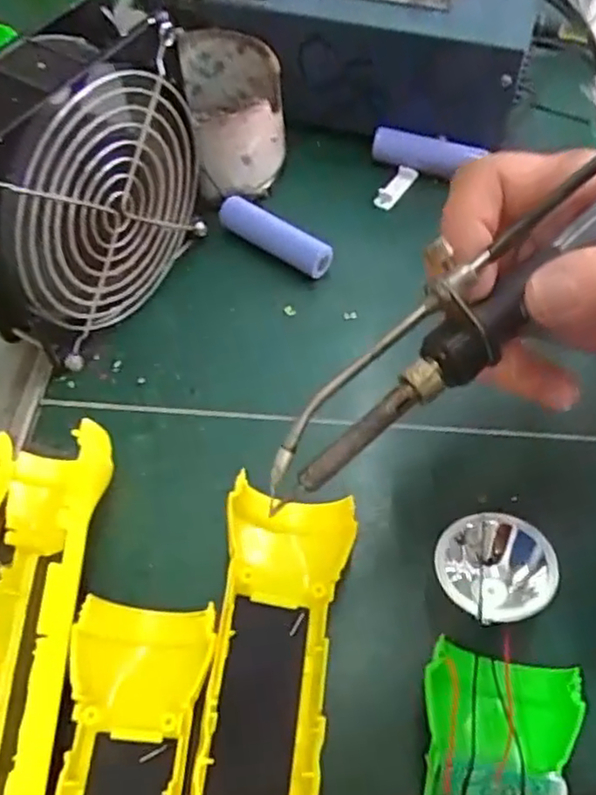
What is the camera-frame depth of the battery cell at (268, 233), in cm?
36.2
